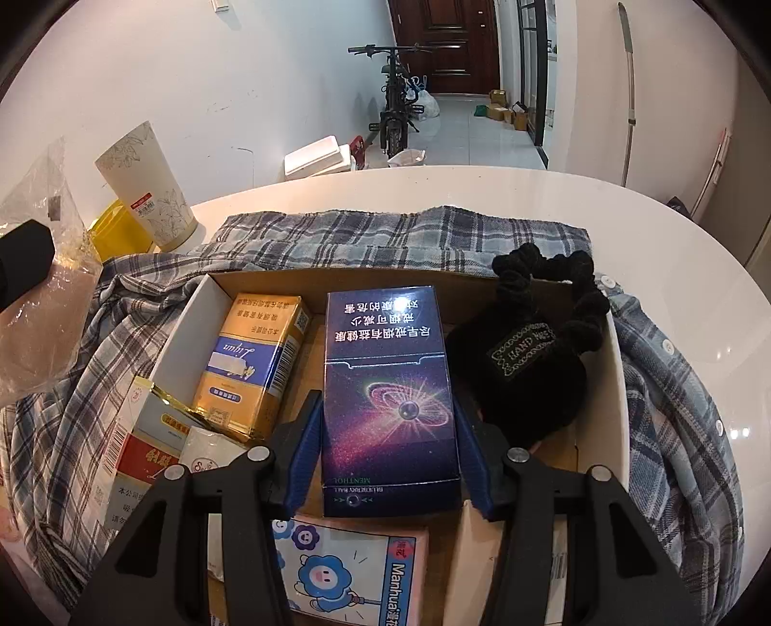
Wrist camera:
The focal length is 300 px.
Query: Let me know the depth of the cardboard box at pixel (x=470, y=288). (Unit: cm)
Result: 13.7 centimeters from the camera.
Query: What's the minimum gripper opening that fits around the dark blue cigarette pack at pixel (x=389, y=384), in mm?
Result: It measures about 48 millimeters.
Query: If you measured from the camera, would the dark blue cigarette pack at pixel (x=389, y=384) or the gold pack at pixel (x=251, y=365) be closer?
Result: The dark blue cigarette pack.
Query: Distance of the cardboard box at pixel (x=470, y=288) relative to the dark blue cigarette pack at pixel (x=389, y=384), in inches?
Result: That's roughly 2.4 inches.
